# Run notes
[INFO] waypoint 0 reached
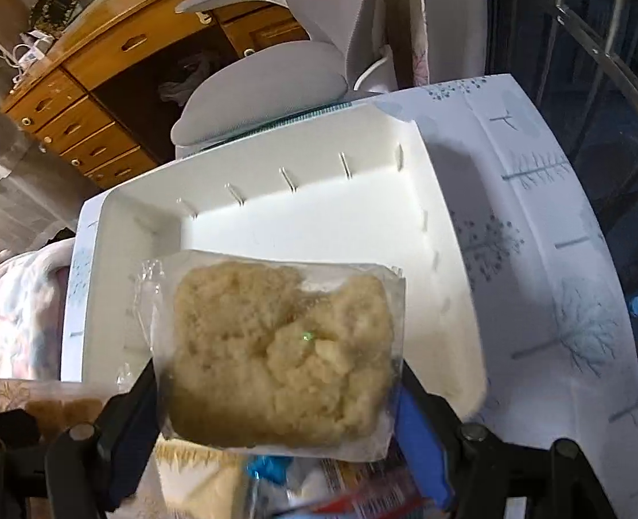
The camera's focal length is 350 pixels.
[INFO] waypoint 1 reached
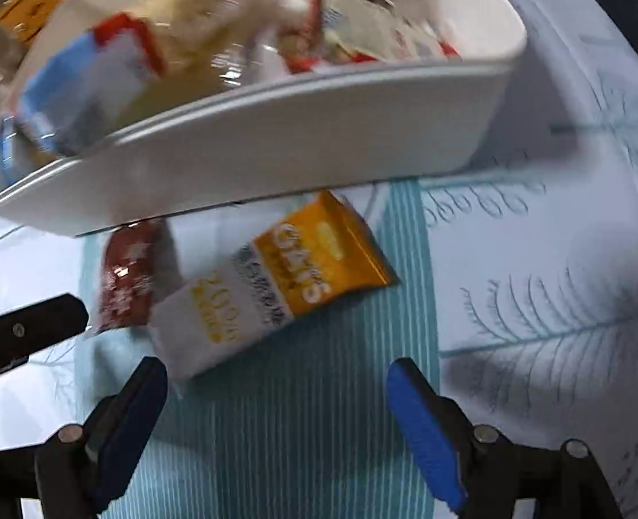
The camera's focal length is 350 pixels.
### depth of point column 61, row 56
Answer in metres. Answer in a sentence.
Point column 61, row 56 has a depth from the camera of 0.091 metres.

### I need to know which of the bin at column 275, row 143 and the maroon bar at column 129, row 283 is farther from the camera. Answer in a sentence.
Of the bin at column 275, row 143 and the maroon bar at column 129, row 283, the more distant from the viewpoint is the maroon bar.

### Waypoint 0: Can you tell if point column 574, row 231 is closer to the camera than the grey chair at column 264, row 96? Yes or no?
Yes.

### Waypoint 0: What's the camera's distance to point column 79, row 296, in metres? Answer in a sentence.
Relative to the camera, point column 79, row 296 sits at a depth of 0.400 metres.

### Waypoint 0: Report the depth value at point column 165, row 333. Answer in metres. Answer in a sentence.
In camera coordinates, point column 165, row 333 has a depth of 0.096 metres.

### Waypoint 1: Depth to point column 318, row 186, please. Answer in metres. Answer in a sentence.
The picture puts point column 318, row 186 at a depth of 0.175 metres.

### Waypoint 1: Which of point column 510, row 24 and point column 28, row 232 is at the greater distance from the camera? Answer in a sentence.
Of point column 510, row 24 and point column 28, row 232, the more distant from the viewpoint is point column 28, row 232.

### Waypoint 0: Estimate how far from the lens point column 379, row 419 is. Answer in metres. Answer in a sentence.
The depth of point column 379, row 419 is 0.098 metres.

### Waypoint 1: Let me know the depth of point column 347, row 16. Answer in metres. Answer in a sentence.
The camera is separated from point column 347, row 16 by 0.123 metres.

